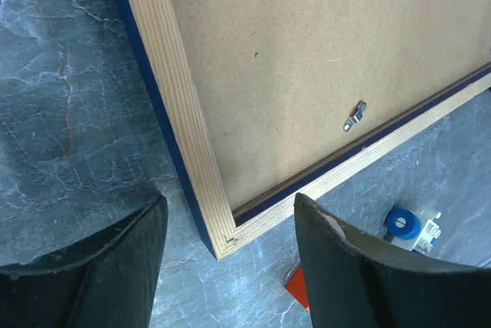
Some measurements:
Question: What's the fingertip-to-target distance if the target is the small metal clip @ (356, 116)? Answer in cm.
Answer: Right now, the small metal clip @ (356, 116) is 10.9 cm from the gripper tips.

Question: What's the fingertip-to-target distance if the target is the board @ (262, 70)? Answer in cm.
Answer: Right now, the board @ (262, 70) is 6.9 cm from the gripper tips.

